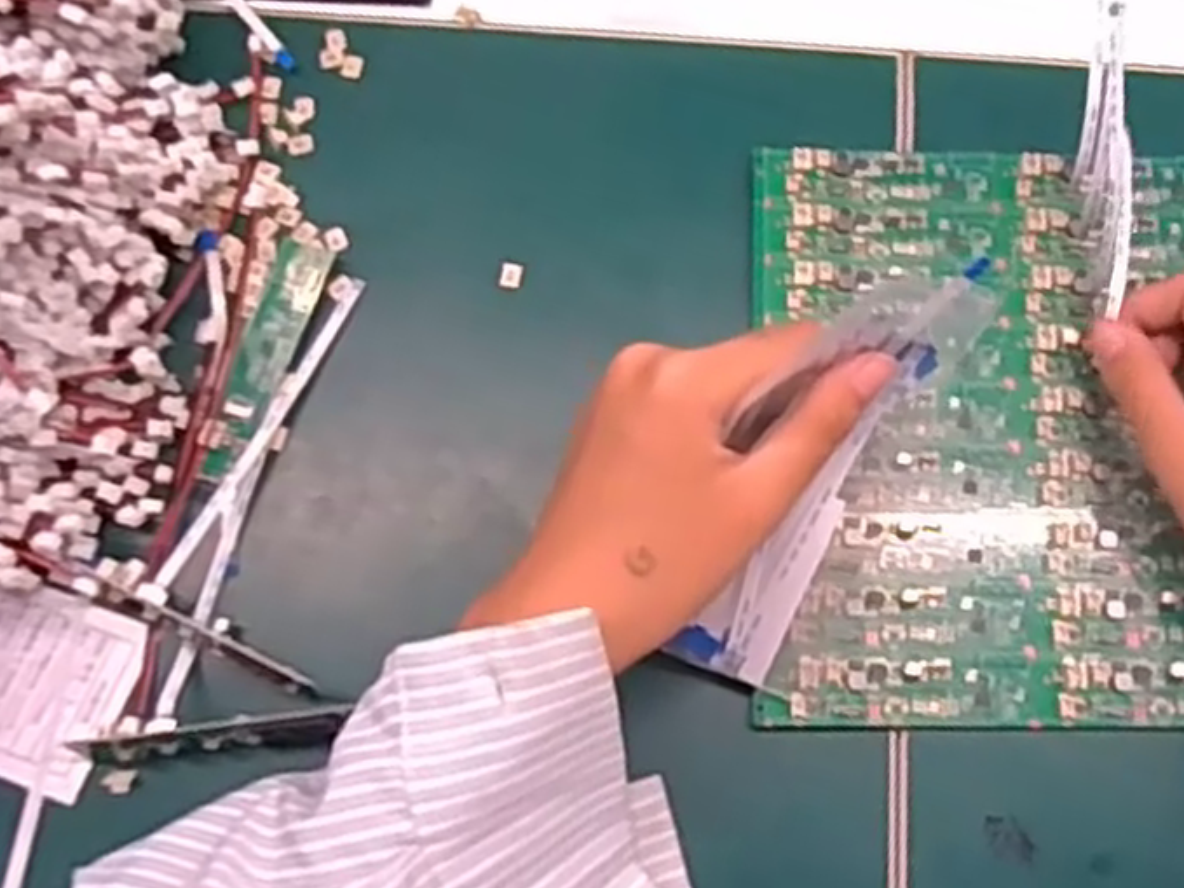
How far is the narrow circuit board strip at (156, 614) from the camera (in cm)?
37.8
